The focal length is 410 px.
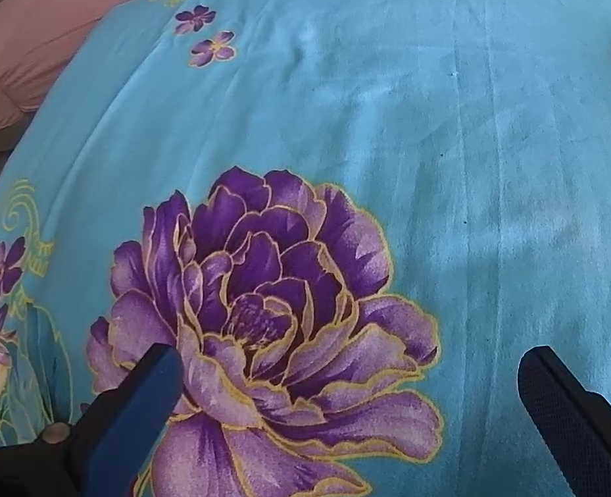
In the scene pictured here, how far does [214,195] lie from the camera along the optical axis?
22.5 cm

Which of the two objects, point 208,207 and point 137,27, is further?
point 137,27

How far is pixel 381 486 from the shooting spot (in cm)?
14.3

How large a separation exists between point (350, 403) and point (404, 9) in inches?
10.85

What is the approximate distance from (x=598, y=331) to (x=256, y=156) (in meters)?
0.202

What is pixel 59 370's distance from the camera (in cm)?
19.7

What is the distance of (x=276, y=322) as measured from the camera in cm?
18.4

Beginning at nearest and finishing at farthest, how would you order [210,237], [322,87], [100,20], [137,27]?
[210,237]
[322,87]
[137,27]
[100,20]

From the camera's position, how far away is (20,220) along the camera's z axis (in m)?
0.256

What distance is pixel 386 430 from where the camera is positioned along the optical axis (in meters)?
0.153

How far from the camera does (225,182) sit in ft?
0.743

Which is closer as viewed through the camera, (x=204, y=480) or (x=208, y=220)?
(x=204, y=480)

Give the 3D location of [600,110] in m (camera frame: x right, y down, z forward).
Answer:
(0.179, -0.084, 0.188)

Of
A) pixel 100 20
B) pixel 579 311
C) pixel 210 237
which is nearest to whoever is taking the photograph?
pixel 579 311

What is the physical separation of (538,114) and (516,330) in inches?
5.15

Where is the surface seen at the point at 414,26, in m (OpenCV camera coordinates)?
(0.077, -0.161, 0.254)

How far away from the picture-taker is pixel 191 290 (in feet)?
0.660

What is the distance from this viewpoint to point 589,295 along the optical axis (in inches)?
5.85

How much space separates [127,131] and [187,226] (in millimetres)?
108

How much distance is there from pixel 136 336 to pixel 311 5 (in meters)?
0.278

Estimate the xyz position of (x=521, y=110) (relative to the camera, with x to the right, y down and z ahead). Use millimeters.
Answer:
(126, -81, 202)

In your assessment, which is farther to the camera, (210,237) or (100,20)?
(100,20)

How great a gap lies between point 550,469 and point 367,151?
0.601ft
